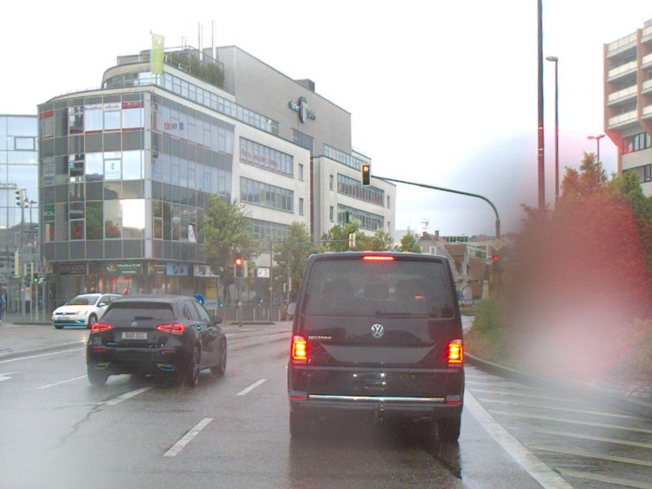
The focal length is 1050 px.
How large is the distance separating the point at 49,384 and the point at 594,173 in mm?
10021

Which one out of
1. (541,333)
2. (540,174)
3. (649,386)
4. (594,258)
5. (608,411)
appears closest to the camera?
(608,411)

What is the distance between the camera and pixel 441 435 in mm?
10557

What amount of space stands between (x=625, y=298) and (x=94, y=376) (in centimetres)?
894

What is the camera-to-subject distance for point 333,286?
10.7 metres

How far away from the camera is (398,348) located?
10.7m

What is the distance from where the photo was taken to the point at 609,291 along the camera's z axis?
18186mm

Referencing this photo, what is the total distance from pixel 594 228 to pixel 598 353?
2354mm

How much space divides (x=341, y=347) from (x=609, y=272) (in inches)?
345

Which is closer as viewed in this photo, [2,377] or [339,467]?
[339,467]

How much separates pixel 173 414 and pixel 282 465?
3120 mm

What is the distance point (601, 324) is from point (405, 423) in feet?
24.4

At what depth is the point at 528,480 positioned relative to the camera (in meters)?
8.85

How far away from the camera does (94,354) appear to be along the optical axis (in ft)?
53.3

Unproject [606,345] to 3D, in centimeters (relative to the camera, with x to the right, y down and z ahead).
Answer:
(443, 153, 1685)

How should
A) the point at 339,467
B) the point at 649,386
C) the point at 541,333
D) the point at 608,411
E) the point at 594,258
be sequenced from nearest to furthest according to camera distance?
the point at 339,467 < the point at 608,411 < the point at 649,386 < the point at 594,258 < the point at 541,333

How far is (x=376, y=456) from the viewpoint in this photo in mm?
10553

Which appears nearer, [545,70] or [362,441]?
[362,441]

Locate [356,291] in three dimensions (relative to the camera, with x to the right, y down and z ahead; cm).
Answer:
(31, 46, 1074)

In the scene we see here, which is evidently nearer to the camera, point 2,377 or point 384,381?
point 384,381

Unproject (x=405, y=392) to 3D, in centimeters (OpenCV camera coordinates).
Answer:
(80, 143, 1062)

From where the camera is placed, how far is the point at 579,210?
1880cm

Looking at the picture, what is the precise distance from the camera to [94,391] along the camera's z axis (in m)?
16.1
